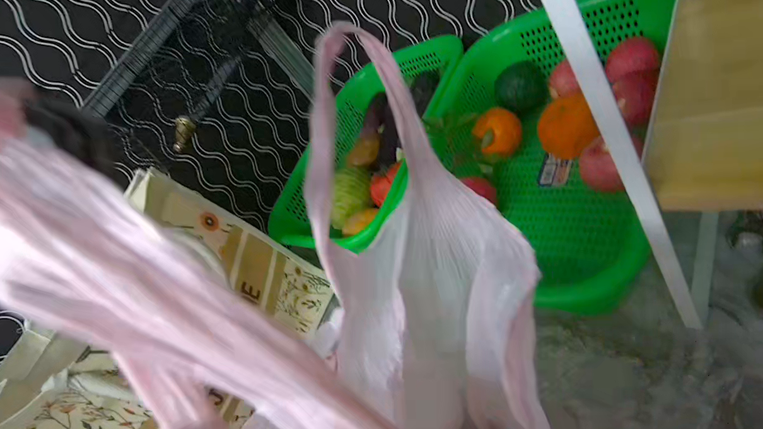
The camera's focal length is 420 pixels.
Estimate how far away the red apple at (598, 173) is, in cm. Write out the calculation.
True span ≈ 4.8 cm
Endpoints: (588, 145), (606, 192)
Span in the image = sqrt((606 - 588)^2 + (192 - 145)^2) = 50 px
Depth = focal length * true span / span in the image = 420 * 4.8 / 50 = 40.3 cm
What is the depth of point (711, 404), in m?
0.308
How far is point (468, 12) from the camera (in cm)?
62.3
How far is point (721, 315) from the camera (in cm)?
33.2
